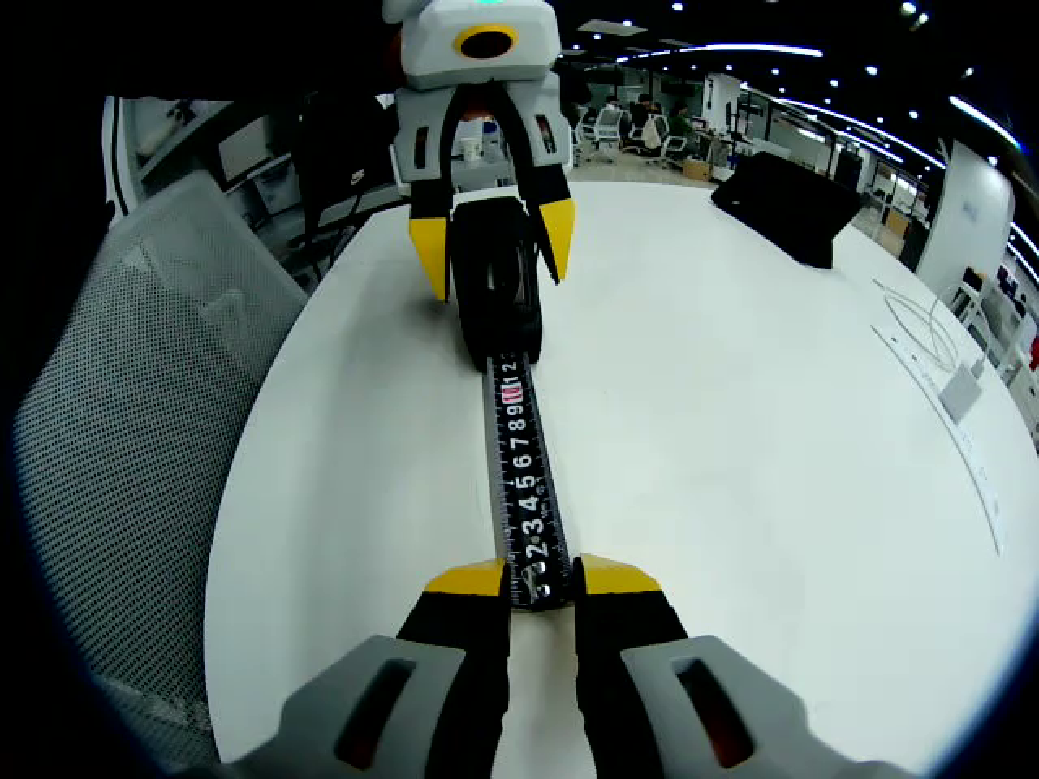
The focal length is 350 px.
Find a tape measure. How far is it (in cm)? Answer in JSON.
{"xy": [528, 518], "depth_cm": 13.0}
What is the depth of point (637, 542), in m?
0.129
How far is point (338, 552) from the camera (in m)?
0.128
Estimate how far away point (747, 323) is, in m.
0.223
